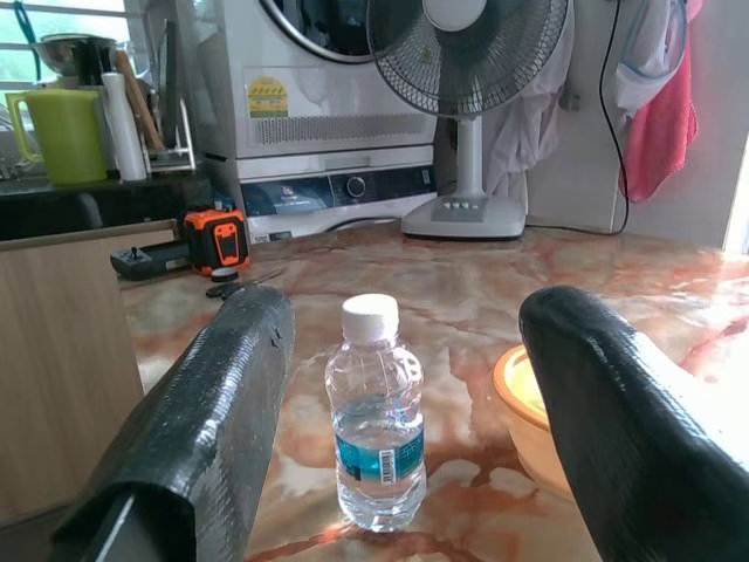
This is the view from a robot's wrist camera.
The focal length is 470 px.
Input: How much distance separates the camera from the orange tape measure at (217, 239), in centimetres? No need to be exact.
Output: 72 cm
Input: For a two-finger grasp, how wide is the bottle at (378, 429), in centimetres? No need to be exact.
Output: 5 cm
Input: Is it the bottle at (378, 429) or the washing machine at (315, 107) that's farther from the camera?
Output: The washing machine
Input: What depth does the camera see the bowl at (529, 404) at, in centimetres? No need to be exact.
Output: 28 cm
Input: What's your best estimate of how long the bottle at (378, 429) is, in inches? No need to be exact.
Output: 5 in
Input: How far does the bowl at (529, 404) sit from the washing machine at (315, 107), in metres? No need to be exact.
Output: 0.96 m
